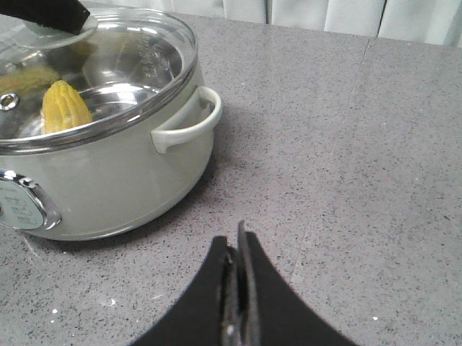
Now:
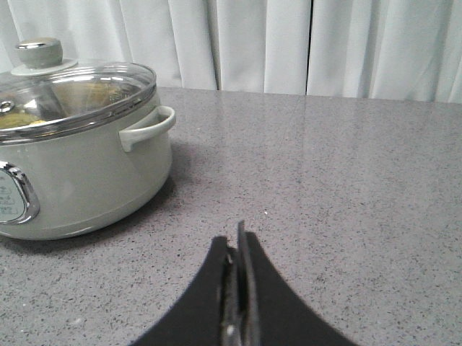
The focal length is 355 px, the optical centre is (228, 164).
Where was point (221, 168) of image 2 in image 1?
[270, 146]
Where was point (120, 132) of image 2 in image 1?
[153, 133]
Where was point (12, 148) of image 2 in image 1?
[23, 158]
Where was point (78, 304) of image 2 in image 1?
[109, 328]
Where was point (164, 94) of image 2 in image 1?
[203, 28]
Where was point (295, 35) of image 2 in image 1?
out of view
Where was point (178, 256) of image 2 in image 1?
hidden
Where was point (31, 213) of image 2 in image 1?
[54, 220]
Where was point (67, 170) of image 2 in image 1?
[90, 180]
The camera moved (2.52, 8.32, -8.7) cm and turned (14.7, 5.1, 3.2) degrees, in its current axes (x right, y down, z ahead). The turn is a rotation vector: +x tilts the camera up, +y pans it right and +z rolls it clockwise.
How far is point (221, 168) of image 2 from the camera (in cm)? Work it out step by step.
In image 1: (270, 146)
Lens distortion: small
With the camera's turn undone = (270, 146) rotated by (-14.7, -5.1, -3.2) degrees = (240, 236)
Shift in y = 236 - 168 = 68 px
Pixels from centre = 236 - 164 = 72 px
Depth = (focal length · move down - pixels from centre · move ahead) / shift = (355 · 8.32 - 72 · (-8.7)) / 68 = (2953.6 - (-626.4)) / 68 = 3580 / 68 = 52.6 cm
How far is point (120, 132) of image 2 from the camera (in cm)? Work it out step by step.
In image 1: (153, 133)
Lens distortion: small
With the camera's turn undone = (153, 133) rotated by (-14.7, -5.1, -3.2) degrees = (119, 230)
Shift in y = 230 - 132 = 98 px
Pixels from centre = 230 - 164 = 66 px
Depth = (focal length · move down - pixels from centre · move ahead) / shift = (355 · 8.32 - 66 · (-8.7)) / 98 = (2953.6 - (-574.2)) / 98 = 3527.8 / 98 = 36.0 cm
